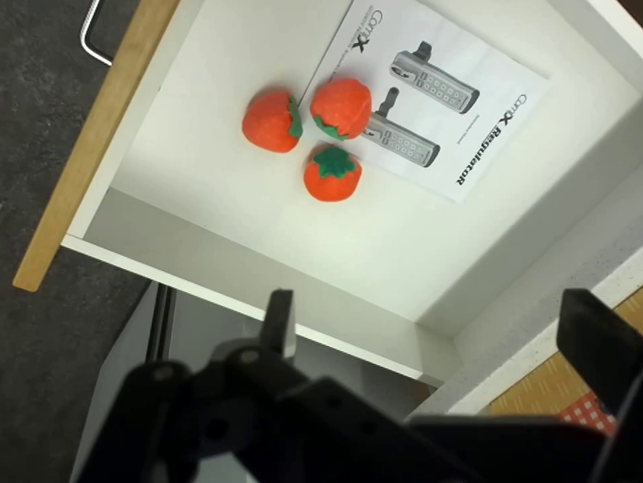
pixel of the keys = Can't see any keys.
d(the printed manual at (488,88), the surface at (355,255)) (centimeters) = 23
pixel of the drawer = (382,248)
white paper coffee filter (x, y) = Can't see any white paper coffee filter.
